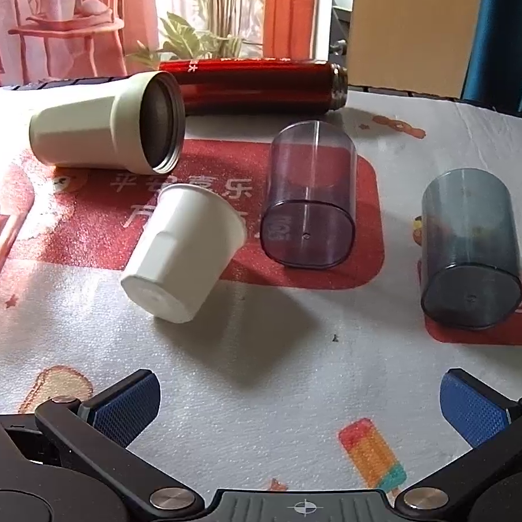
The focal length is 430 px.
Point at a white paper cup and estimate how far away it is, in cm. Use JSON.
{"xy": [182, 260], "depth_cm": 22.9}
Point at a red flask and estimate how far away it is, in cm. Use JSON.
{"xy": [257, 87], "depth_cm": 40.2}
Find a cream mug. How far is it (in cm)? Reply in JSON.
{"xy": [107, 133], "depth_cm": 30.3}
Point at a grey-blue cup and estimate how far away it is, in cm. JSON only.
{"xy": [471, 249], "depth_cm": 23.5}
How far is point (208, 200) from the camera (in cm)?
24.5
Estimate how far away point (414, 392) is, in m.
0.23
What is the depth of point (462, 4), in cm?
52.6
